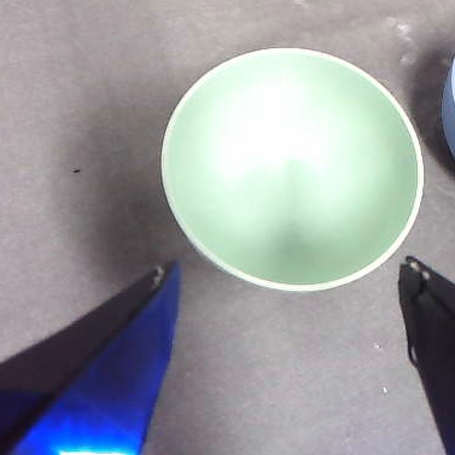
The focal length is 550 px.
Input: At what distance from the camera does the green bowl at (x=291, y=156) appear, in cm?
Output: Close to 39.0 cm.
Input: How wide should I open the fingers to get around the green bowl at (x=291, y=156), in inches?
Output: Maybe 5.8 in.
